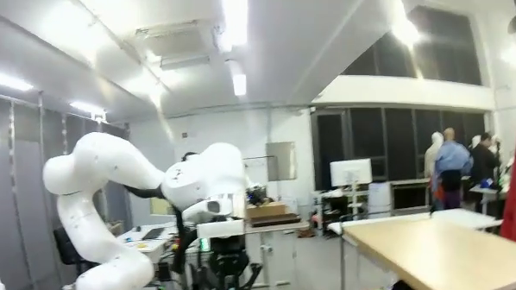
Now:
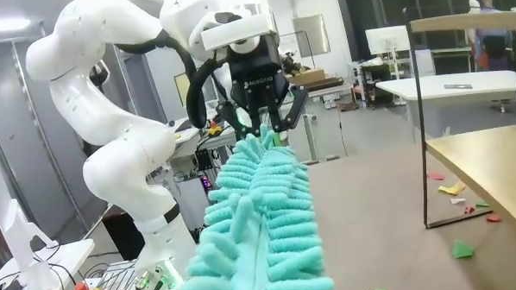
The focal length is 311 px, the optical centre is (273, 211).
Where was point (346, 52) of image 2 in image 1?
[311, 180]
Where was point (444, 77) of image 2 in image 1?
[392, 221]
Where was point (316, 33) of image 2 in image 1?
[286, 159]
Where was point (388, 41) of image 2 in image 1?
[351, 173]
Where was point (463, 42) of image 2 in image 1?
[423, 174]
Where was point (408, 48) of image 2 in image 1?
[369, 181]
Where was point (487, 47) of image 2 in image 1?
[443, 181]
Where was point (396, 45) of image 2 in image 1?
[358, 177]
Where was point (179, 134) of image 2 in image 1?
[146, 243]
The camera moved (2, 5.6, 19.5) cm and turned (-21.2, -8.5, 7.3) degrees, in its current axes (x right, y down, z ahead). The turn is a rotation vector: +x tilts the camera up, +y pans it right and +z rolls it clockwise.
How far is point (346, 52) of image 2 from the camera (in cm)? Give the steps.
Match in image 1: (311, 180)
Lens distortion: too large to triangulate
Estimated depth: about 560.6 cm
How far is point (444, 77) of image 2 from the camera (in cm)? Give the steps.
Match in image 1: (392, 221)
Lens distortion: too large to triangulate
Estimated depth: about 169.9 cm
